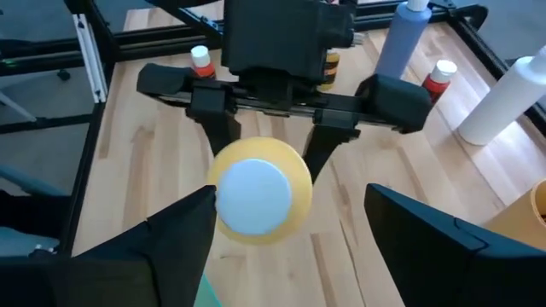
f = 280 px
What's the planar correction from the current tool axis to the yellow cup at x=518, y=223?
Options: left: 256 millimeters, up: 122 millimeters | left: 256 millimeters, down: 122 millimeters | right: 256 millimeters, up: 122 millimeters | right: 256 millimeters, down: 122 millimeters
right: 256 millimeters, down: 122 millimeters
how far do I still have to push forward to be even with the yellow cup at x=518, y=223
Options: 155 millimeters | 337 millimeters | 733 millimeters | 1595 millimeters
155 millimeters
